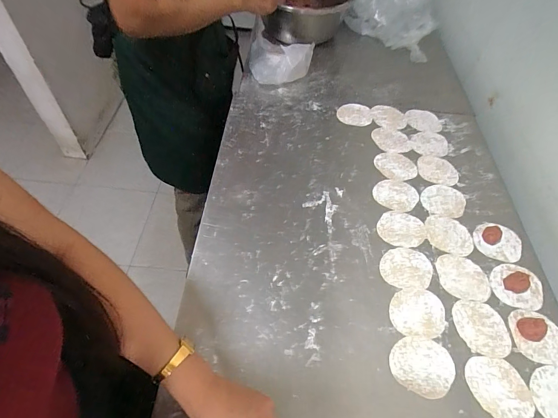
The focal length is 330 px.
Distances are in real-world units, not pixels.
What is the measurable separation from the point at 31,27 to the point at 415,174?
4.900ft

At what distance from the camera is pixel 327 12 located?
863 millimetres

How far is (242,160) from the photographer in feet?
2.28

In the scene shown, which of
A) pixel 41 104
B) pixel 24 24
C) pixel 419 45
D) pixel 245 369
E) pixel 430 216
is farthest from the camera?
pixel 41 104

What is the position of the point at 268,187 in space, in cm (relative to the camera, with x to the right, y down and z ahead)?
(-2.0, -4.3, 65.3)

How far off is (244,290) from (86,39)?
135.9 cm

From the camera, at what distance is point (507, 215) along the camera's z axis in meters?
0.64

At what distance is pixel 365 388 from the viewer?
448 mm

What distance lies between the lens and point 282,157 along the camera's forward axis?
2.326ft

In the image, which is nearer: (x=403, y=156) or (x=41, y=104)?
(x=403, y=156)

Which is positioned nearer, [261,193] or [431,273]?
[431,273]

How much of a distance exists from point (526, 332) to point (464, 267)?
0.404ft

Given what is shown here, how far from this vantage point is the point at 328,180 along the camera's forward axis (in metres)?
0.67

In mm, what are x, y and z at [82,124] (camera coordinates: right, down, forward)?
(-920, -397, 1585)

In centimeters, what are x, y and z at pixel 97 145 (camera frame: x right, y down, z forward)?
(-88.0, -30.9, 163.9)

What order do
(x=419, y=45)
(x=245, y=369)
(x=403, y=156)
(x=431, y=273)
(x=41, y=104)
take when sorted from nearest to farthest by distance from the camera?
(x=245, y=369) < (x=431, y=273) < (x=403, y=156) < (x=419, y=45) < (x=41, y=104)

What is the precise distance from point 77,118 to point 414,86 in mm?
1453

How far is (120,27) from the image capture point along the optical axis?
705 mm

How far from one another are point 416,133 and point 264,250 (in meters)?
0.46

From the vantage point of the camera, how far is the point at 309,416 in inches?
16.93

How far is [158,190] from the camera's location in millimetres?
1615

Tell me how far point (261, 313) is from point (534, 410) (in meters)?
0.39
